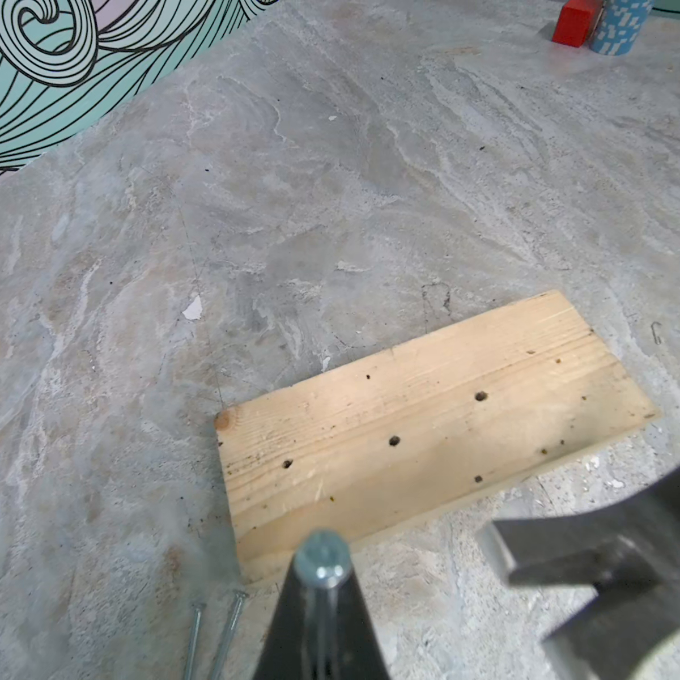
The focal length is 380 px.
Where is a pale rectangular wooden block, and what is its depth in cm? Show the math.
Location: (499, 395)
Opposite edges: (228, 501), (614, 357)
Apparent size = √((614 − 228)² + (501 − 357)²) = 412 px
True size ≈ 20.2 cm
Distance = focal length × true size / apparent size = 380 × 20.2 / 412 = 18.6 cm
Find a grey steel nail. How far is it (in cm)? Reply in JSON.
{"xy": [238, 598], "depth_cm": 19.2}
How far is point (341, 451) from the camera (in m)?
0.184
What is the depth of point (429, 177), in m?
0.333
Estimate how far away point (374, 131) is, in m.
0.376
